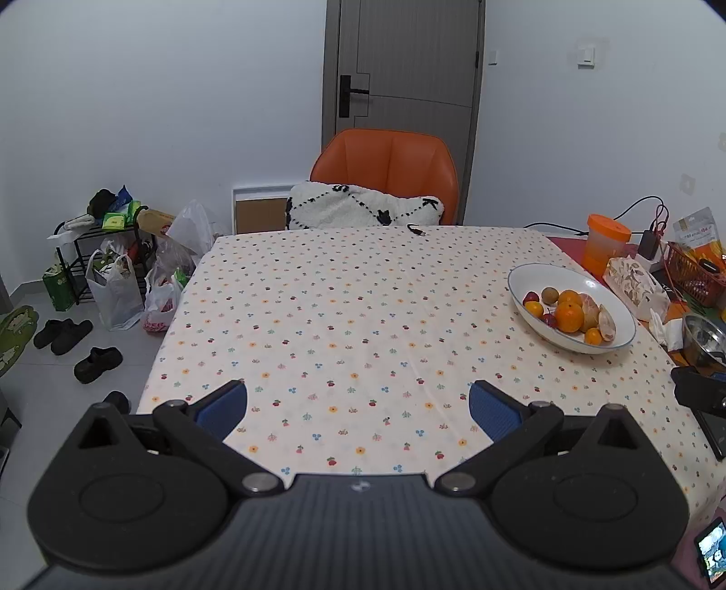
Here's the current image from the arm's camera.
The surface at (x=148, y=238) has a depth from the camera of 1.57 meters.
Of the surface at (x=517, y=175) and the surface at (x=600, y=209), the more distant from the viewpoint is the surface at (x=517, y=175).
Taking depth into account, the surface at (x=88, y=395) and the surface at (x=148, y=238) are 0.91 meters apart.
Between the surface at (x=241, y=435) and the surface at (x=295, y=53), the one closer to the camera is the surface at (x=241, y=435).
